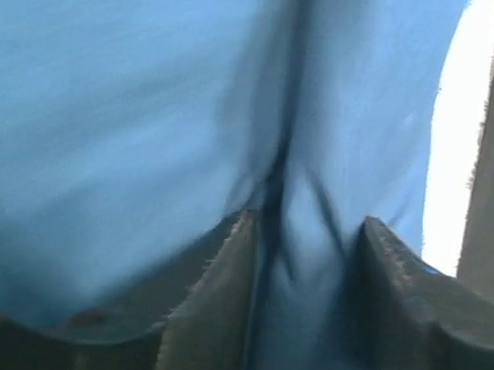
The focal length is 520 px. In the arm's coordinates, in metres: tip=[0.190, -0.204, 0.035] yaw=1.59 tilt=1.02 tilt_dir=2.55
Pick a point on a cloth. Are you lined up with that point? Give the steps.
Cloth: at (309, 278)
Where the gripper would land if lowered straight down: (305, 227)
Gap right in the picture: about -0.011 m
Gap up in the picture: about -0.010 m
Picture right, in the arm's axes = (cos(yaw), sin(yaw)) = (cos(1.59), sin(1.59)) = (-0.019, 1.000)
Picture up, in the arm's axes = (-sin(yaw), cos(yaw)) = (-1.000, -0.019)
Move = gap right * picture right + gap up * picture up = -0.011 * (-0.019, 1.000) + (-0.010) * (-1.000, -0.019) = (0.010, -0.011) m
New position = tip + move = (0.190, -0.204) + (0.010, -0.011) = (0.200, -0.215) m
Length of the move = sqrt(0.010^2 + (-0.011)^2) = 0.015 m
Lined up (within 0.02 m)? 0.015 < 0.02, so yes
